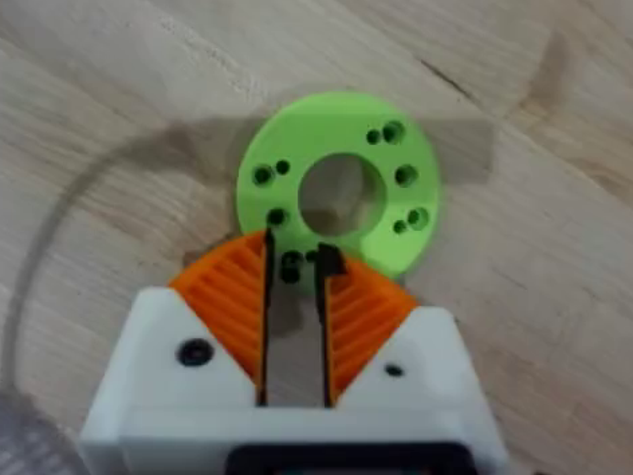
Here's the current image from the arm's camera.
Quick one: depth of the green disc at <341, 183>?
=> 0.222 m
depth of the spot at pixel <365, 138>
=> 0.201 m
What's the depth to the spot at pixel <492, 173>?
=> 0.235 m
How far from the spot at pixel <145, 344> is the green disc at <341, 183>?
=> 0.117 m
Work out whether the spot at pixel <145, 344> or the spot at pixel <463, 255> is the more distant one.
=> the spot at pixel <463, 255>
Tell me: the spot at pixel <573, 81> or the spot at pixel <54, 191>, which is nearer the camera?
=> the spot at pixel <54, 191>
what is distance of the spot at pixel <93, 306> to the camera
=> 0.214 m
